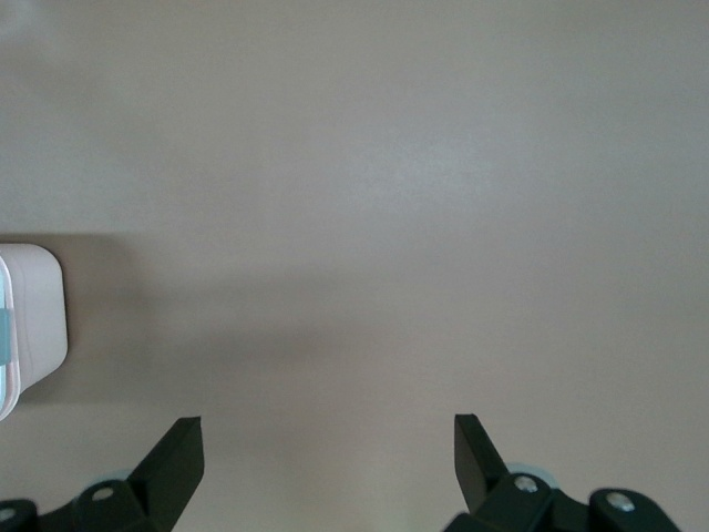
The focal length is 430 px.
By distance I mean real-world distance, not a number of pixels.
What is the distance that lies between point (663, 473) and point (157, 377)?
0.809 meters

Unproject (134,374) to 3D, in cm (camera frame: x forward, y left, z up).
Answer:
(65.5, 34.2, -16.3)

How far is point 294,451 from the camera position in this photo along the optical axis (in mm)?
671

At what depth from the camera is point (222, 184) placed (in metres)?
0.620

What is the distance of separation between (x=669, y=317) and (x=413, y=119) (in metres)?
0.489

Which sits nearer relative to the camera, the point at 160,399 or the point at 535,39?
the point at 535,39

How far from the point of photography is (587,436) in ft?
2.191

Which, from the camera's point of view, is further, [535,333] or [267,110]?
[535,333]

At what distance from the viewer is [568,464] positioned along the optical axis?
2.210 feet

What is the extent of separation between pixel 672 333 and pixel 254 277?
64.0 centimetres

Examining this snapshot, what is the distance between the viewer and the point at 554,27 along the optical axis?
59.4 cm

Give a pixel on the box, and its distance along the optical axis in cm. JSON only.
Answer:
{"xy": [33, 321], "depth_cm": 54.1}

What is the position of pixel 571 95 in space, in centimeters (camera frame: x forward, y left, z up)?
(60.6, -30.5, 24.5)

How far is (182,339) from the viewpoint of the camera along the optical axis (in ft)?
2.127

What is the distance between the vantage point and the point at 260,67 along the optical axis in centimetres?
60.0

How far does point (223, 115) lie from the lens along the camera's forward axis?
608mm

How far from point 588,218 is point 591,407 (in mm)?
292
